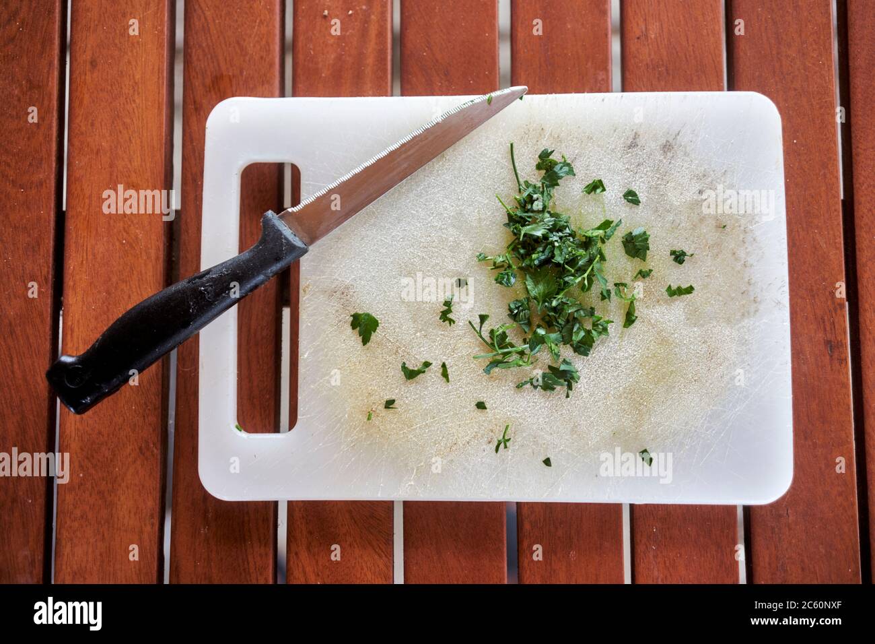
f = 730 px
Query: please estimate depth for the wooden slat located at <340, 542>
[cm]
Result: 33.0
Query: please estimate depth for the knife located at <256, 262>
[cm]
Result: 28.9
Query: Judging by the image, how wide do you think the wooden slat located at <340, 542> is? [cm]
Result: 4.7
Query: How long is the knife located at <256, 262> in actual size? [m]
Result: 0.218
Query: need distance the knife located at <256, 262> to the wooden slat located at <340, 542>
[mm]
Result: 133
